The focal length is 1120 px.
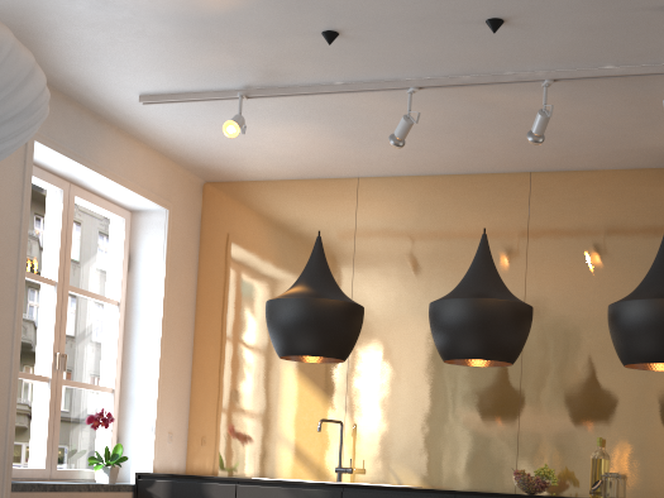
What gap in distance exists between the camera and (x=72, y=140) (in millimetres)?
5978

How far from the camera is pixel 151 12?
4.79 metres

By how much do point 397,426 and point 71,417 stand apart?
47.5 meters

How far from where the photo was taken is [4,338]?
17.5 feet

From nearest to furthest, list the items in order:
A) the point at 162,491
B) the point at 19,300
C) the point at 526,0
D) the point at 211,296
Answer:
the point at 526,0, the point at 19,300, the point at 162,491, the point at 211,296

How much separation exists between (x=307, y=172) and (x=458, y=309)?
2.95m

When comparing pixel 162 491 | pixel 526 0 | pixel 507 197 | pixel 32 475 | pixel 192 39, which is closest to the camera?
pixel 526 0

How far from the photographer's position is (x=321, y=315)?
14.6ft

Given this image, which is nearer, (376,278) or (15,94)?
(15,94)

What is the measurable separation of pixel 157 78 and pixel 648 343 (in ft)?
9.03

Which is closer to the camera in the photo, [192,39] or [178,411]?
[192,39]

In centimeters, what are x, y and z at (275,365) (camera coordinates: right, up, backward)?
(-36, -74, -703)

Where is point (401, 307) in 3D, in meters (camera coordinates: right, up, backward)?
(0.42, -0.36, -6.84)

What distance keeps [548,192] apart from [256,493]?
2.46m

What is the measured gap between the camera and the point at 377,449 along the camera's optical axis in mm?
6706

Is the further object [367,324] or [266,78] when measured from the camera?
[367,324]

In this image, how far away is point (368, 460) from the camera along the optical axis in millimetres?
6707

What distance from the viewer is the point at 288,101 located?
5.78m

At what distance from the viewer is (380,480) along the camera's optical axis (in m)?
6.66

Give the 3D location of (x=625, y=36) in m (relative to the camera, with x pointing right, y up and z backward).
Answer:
(1.20, 0.85, -4.73)

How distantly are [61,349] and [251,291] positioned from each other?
1418 millimetres

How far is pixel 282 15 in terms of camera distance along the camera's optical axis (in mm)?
4745

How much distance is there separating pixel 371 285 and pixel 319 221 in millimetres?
540
